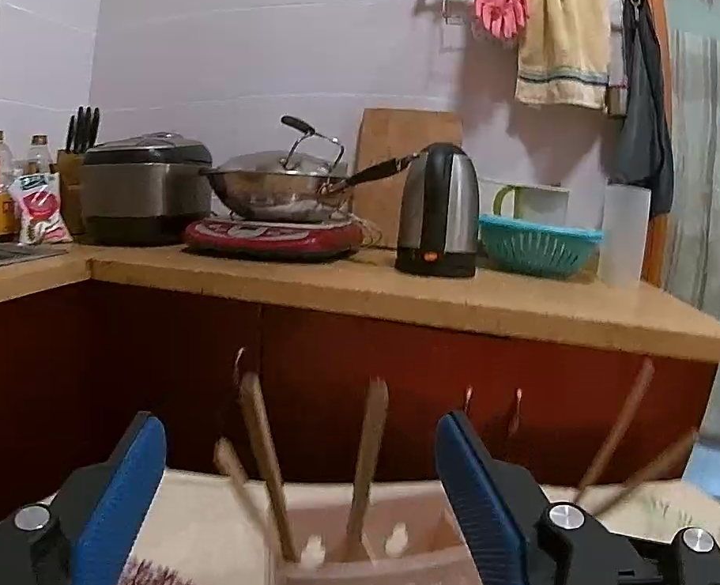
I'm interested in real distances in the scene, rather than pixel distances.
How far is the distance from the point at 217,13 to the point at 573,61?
994mm

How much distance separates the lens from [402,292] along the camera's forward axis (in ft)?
2.25

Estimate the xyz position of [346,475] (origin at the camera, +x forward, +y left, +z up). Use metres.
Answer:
(0.747, 0.017, -0.293)

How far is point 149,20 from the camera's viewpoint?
4.210ft

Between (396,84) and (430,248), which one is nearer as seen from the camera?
(430,248)

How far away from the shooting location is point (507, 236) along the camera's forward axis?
36.51 inches

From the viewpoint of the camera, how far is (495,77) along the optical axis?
1.11 m

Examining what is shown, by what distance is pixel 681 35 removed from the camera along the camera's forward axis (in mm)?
1163

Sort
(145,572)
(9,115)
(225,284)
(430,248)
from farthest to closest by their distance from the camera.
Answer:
(9,115)
(430,248)
(225,284)
(145,572)

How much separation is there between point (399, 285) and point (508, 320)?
0.588 feet

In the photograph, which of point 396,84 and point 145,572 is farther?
point 396,84

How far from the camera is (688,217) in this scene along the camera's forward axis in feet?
4.16

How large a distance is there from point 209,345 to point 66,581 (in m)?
0.74

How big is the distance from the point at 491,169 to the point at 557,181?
17.3 centimetres

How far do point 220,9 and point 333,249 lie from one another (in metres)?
0.90

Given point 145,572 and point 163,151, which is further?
point 163,151

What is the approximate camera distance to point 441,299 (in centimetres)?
66.8

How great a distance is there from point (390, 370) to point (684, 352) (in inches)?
17.49

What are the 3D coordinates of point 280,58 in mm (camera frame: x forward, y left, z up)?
(1223, 203, 646)

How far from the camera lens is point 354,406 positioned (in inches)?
28.57

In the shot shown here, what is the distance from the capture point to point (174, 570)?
36.3 cm

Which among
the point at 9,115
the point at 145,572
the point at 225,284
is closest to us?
the point at 145,572

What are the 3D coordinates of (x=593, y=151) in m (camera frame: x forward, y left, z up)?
(1.092, -0.593, 0.350)
